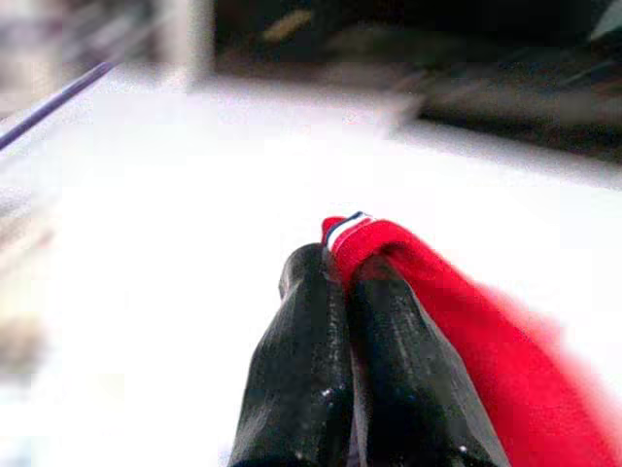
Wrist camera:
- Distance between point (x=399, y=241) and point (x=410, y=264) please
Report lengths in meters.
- around 0.007 m
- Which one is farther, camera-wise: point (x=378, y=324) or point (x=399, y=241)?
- point (x=399, y=241)
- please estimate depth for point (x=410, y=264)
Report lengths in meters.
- around 0.095 m
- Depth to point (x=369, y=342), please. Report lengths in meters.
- around 0.065 m
